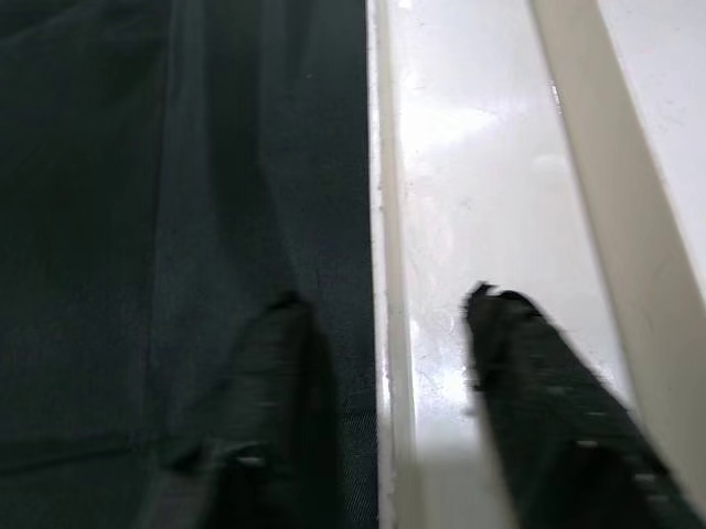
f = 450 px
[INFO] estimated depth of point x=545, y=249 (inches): 5
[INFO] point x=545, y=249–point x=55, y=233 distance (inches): 6
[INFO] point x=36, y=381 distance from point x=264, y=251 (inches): 3
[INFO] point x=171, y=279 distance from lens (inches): 5
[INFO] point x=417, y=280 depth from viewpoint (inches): 5
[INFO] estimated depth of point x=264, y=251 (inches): 5
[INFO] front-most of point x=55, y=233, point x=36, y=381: point x=36, y=381
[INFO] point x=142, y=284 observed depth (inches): 5
